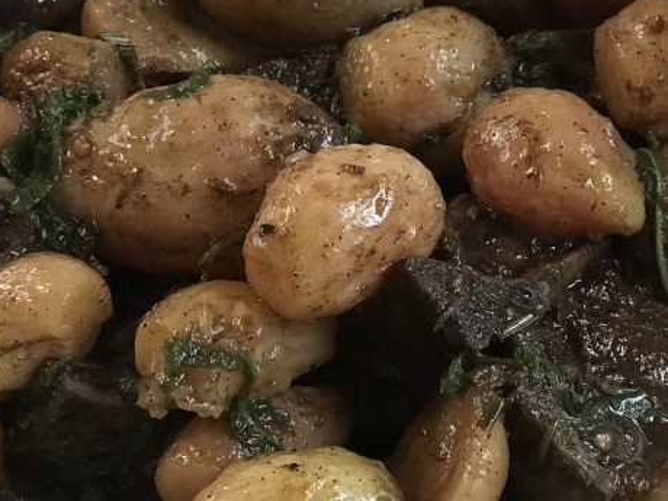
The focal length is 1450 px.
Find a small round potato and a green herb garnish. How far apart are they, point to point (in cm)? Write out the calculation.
Small round potato: pixel (185, 166), depth: about 29.0 cm
Green herb garnish: pixel (661, 222), depth: about 29.5 cm
Gap across the image: about 9.7 cm
Depth gap = 29.5 - 29.0 = 0.5 cm
Distance = sqrt(gap across the image^2 + depth gap^2) = sqrt(9.7^2 + 0.5^2) = 9.7 cm
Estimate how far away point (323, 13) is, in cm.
32.3
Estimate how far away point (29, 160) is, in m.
0.306
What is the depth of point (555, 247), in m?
0.298
